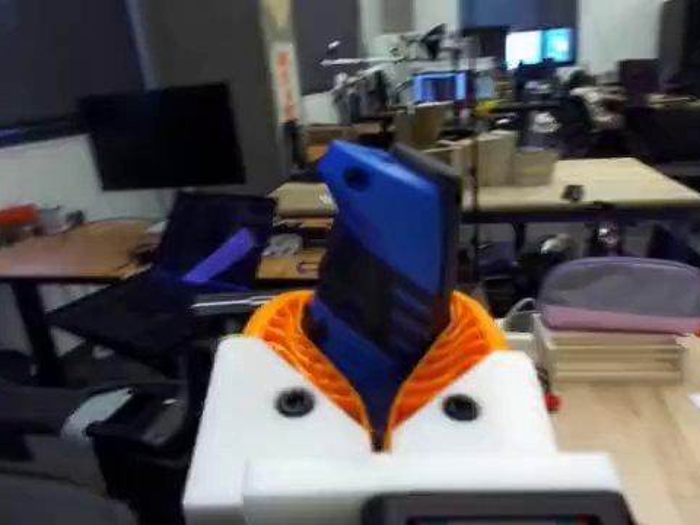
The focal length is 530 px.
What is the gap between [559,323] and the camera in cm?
75.5

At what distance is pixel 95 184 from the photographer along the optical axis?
2498mm

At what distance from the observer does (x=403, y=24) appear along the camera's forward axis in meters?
5.702

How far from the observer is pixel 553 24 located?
5.498 meters

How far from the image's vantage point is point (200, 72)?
298.9 centimetres

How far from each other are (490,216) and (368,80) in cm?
272.6

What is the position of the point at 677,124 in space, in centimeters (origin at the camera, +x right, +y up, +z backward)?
(257.4, 108.5, -408.7)

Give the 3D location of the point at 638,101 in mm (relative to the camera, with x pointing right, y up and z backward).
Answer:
(2736, 1533, -4948)

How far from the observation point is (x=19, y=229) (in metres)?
1.985

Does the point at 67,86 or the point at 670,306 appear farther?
the point at 67,86

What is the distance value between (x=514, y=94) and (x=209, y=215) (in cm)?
486.3

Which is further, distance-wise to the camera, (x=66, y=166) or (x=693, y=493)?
(x=66, y=166)

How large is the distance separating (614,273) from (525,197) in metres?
1.414

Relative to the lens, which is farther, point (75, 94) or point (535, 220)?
point (75, 94)

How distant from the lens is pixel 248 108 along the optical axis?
3.022 m

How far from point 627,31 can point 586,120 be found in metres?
1.282

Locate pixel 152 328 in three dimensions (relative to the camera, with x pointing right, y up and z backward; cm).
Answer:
(-33.6, -11.3, -92.2)

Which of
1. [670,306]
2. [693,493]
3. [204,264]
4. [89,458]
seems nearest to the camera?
[89,458]

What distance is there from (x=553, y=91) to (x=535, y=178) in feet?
12.521

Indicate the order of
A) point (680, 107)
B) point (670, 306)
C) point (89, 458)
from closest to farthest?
point (89, 458) → point (670, 306) → point (680, 107)

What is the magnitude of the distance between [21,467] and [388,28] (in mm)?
5955

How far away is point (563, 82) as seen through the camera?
5.483m

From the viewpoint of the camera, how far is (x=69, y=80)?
2393 mm
